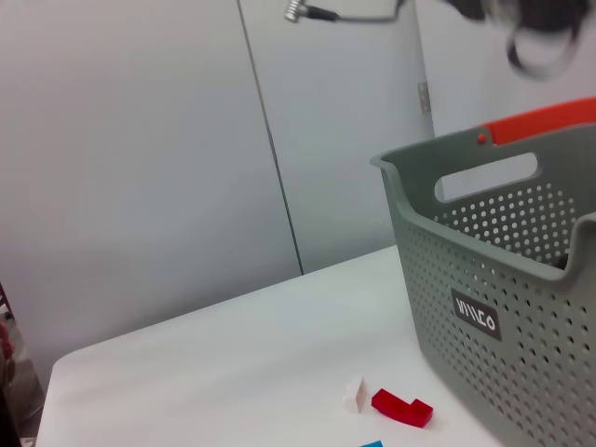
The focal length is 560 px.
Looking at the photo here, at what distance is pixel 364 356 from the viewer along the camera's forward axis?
582 mm

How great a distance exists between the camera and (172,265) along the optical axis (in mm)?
847

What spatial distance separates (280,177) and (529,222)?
0.396 m

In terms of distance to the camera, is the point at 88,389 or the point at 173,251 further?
the point at 173,251

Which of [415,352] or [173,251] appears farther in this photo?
[173,251]

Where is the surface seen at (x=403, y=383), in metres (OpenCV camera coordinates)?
(0.091, 0.146, 0.521)

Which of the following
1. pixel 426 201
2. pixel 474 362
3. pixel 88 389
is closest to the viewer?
pixel 474 362

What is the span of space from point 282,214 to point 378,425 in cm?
45.5

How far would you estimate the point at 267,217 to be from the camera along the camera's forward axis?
87.1cm

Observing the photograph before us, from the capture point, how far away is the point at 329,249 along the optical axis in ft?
2.972

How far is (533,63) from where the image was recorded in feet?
2.316

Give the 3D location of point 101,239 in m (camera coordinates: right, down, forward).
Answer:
(-0.290, 0.021, 0.815)

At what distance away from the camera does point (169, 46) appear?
784mm

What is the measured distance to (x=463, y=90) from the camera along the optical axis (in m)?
0.806

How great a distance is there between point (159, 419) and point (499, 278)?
1.258ft

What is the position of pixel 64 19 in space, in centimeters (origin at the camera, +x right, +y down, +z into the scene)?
(-31.3, -27.0, 74.5)

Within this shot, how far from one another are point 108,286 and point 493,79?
616 millimetres

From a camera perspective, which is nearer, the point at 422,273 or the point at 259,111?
the point at 422,273

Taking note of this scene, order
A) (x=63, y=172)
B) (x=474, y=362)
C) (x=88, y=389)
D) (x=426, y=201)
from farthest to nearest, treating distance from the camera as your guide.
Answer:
(x=63, y=172), (x=88, y=389), (x=426, y=201), (x=474, y=362)

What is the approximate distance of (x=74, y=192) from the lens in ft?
2.603

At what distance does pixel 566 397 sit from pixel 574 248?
9.9cm

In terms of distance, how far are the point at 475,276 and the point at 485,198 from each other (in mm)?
222

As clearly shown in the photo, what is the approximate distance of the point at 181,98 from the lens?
31.58 inches
